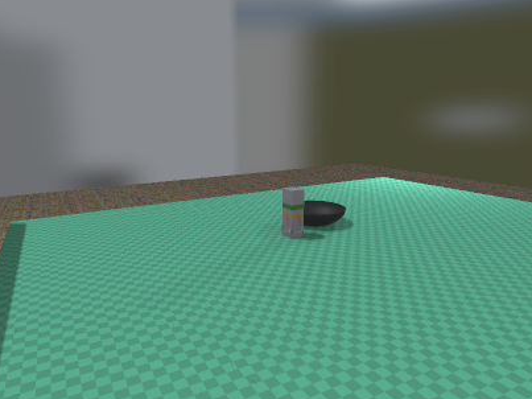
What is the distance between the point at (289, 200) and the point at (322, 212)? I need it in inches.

5.7

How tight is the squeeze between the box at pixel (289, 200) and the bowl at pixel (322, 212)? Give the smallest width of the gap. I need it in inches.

0.7

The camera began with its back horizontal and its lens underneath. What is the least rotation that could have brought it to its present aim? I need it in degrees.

77

